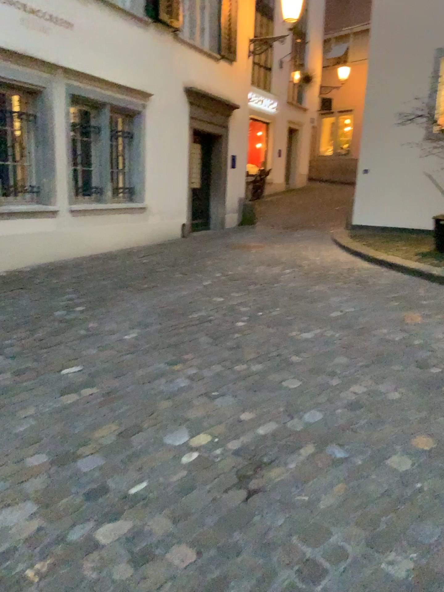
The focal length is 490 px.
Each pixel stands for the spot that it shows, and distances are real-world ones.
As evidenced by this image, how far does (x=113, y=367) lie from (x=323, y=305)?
2.28m

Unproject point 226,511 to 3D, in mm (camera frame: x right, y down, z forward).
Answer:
(21, 823, 1820)

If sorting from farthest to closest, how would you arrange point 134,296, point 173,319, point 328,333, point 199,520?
point 134,296 → point 173,319 → point 328,333 → point 199,520

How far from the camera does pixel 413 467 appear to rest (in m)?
2.12

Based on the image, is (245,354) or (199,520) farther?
(245,354)

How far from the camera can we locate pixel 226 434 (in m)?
2.35

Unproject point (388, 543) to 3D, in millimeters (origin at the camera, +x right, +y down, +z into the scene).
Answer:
(579, 878, 1694)

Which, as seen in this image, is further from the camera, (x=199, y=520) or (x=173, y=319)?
(x=173, y=319)

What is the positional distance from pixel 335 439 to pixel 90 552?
1.21m

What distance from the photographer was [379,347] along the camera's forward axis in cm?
357

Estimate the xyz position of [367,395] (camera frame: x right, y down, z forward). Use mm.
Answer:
(834, 603, 2785)

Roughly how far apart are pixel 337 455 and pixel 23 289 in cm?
382

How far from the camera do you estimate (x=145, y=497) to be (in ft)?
6.18

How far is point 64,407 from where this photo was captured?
2561mm

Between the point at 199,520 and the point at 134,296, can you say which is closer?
the point at 199,520

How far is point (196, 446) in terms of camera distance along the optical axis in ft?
7.36

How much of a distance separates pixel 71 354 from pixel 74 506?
1.59m

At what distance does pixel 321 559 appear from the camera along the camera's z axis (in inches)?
63.1

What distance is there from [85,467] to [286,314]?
2.56 m

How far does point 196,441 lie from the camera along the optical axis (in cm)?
228

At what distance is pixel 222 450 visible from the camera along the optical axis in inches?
87.1

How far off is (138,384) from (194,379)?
33cm

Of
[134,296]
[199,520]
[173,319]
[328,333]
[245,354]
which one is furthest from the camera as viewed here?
[134,296]
